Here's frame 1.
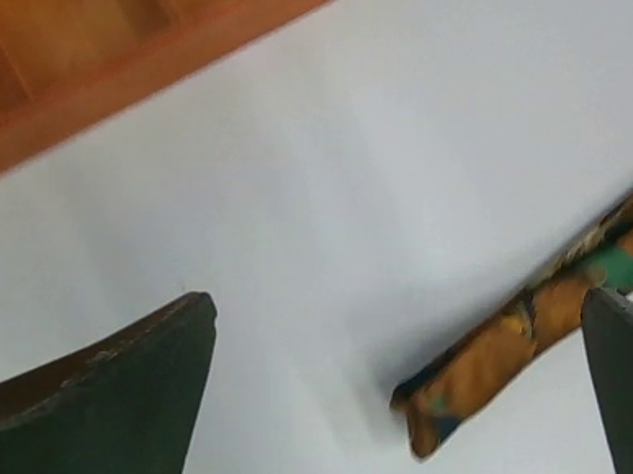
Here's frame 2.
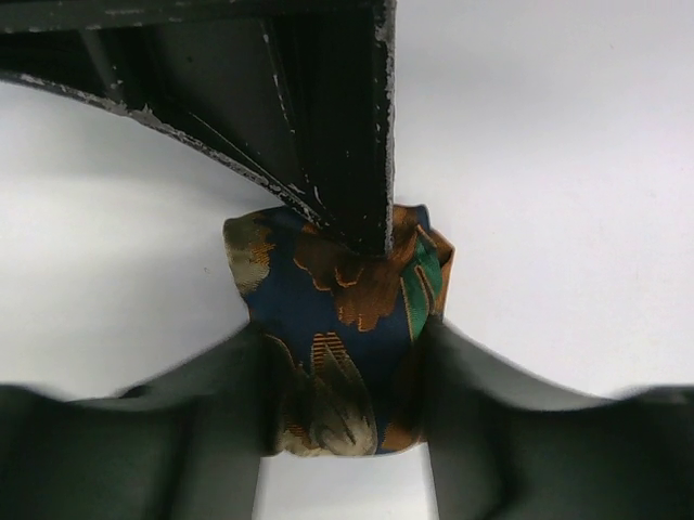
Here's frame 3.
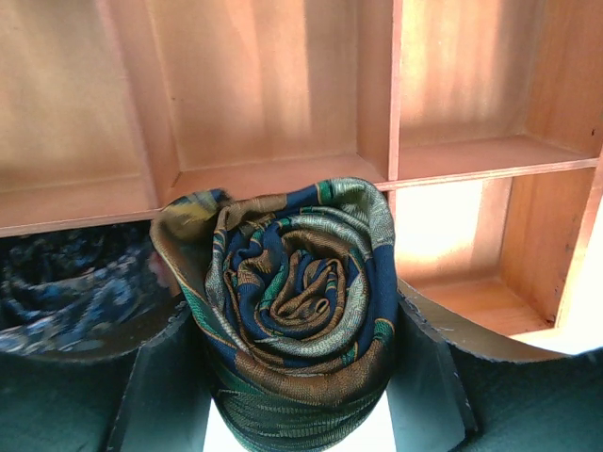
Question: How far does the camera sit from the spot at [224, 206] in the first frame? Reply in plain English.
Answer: Seen from the camera, the spot at [224, 206] in the first frame lies at a depth of 13.1 inches.

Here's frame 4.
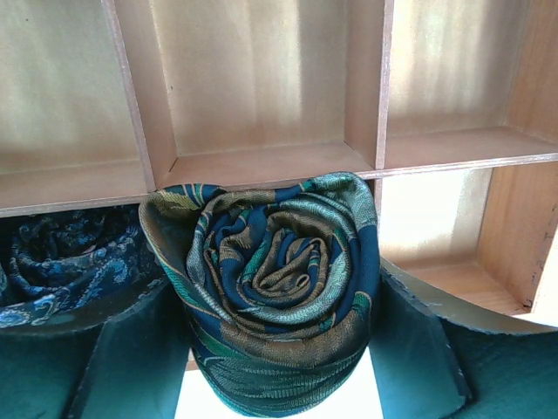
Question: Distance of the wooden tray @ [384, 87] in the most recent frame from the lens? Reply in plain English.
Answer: The depth of the wooden tray @ [384, 87] in the most recent frame is 4.5 inches.

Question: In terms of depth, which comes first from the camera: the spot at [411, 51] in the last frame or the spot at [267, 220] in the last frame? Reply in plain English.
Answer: Out of the spot at [411, 51] in the last frame and the spot at [267, 220] in the last frame, closest to the camera is the spot at [267, 220] in the last frame.

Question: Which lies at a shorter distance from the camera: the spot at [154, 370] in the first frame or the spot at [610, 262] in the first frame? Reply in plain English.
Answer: Of the spot at [610, 262] in the first frame and the spot at [154, 370] in the first frame, the one nearer the lens is the spot at [154, 370] in the first frame.

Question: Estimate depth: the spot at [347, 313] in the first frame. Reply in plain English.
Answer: The camera sees the spot at [347, 313] in the first frame at a depth of 12.9 inches.

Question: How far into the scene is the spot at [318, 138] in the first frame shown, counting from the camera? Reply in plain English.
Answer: Relative to the camera, the spot at [318, 138] in the first frame shown sits at a depth of 13.0 inches.

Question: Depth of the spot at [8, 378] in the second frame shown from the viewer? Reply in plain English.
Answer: Measured from the camera, the spot at [8, 378] in the second frame shown is 6.8 inches away.

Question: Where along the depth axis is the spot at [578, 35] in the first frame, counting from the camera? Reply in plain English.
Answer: The camera's distance to the spot at [578, 35] in the first frame comes out to 12.8 inches.

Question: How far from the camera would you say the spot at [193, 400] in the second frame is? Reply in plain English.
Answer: Relative to the camera, the spot at [193, 400] in the second frame sits at a depth of 2.7 inches.

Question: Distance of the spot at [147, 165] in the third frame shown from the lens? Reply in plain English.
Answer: The spot at [147, 165] in the third frame shown is at a depth of 4.7 inches.

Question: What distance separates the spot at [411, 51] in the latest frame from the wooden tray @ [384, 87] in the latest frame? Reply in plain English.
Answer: The Euclidean distance from the spot at [411, 51] in the latest frame to the wooden tray @ [384, 87] in the latest frame measures 2.2 inches.

